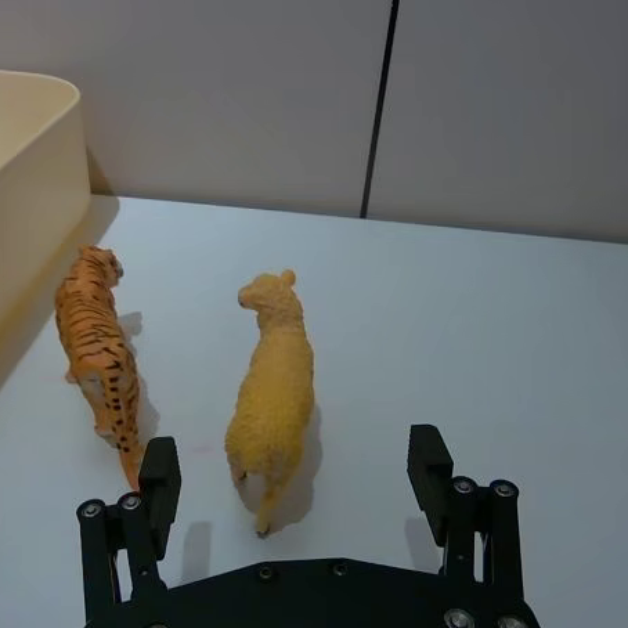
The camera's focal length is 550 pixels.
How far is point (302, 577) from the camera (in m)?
0.112
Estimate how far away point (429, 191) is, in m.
0.391
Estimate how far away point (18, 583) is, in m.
0.188
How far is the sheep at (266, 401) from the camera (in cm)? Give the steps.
Physical size ≈ 2.8 cm
Edge pixels: (236, 399), (315, 406)
Size in pixels = √((315 − 236)² + (406 − 399)²) = 79 px
Depth = focal length × physical size ÷ size in pixels = 550 × 2.8 ÷ 79 = 19.5 cm
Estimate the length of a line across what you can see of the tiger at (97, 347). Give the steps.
Physical size ≈ 9.2 cm
Edge pixels: (82, 249), (112, 446)
Size in pixels = √((112 − 82)² + (446 − 249)²) = 199 px
